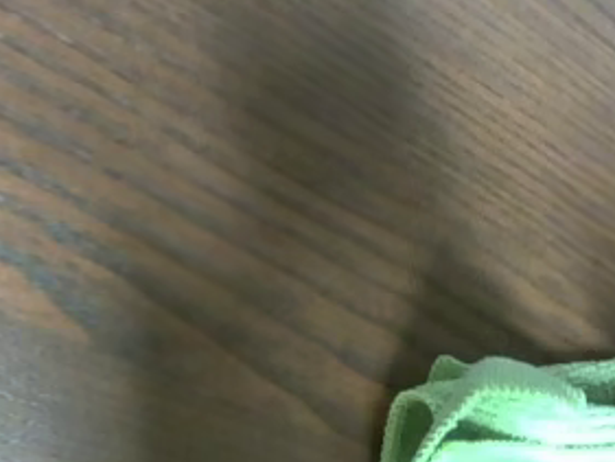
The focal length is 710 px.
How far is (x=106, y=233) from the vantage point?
0.684ft

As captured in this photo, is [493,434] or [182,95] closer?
[493,434]

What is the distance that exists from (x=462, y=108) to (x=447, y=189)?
0.107ft

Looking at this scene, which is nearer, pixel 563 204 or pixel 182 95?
pixel 182 95

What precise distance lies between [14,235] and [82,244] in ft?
0.054

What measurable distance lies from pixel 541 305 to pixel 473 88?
0.085 metres

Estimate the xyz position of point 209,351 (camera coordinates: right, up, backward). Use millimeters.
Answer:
(-28, -35, -211)

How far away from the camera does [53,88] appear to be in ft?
0.695

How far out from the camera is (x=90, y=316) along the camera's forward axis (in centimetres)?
20.3

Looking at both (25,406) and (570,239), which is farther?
(570,239)

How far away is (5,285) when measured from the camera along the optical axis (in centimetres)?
19.7

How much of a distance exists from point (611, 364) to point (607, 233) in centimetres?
6.0

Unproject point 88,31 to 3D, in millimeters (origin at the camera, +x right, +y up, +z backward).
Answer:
(-62, 57, -218)

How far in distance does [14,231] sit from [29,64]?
4.7 cm

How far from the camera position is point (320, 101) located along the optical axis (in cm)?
24.0

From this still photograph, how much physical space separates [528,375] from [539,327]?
5.4 cm

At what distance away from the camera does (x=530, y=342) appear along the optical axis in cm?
25.0

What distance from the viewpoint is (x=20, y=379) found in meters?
0.194

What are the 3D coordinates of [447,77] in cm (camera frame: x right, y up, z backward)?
(5.2, 5.6, -26.0)

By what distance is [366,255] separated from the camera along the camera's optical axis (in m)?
0.234

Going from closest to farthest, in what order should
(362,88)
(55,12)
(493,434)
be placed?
(493,434) → (55,12) → (362,88)

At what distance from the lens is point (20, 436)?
0.627ft

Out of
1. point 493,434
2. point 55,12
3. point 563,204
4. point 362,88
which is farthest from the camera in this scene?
point 563,204
